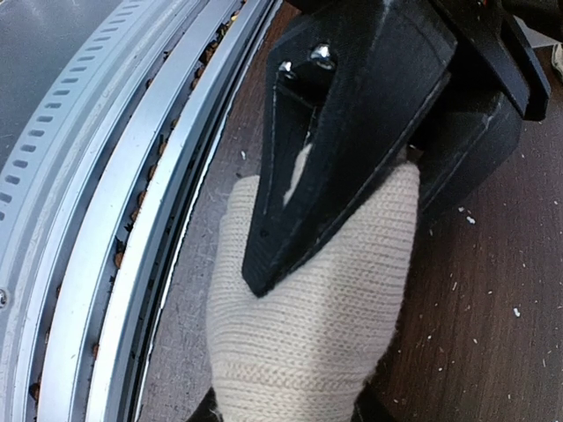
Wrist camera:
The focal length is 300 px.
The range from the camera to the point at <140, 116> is 14 cm.
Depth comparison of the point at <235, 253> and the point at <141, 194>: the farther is the point at <141, 194>.
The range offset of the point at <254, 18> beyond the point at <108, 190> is 5 cm.
